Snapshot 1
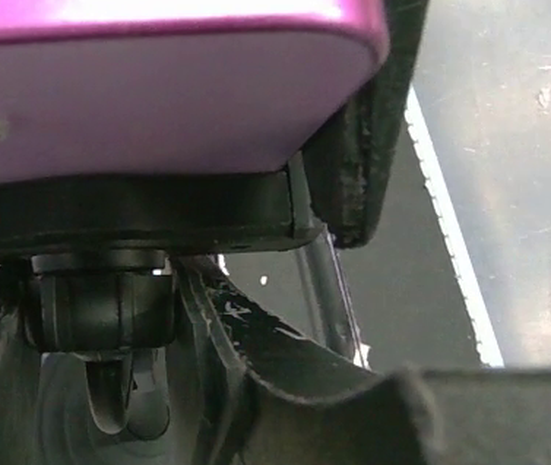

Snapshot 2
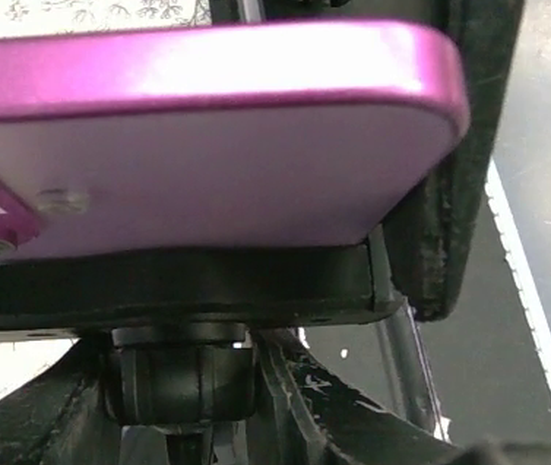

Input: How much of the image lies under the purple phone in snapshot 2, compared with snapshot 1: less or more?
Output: Less
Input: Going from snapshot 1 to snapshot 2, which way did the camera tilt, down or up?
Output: Up
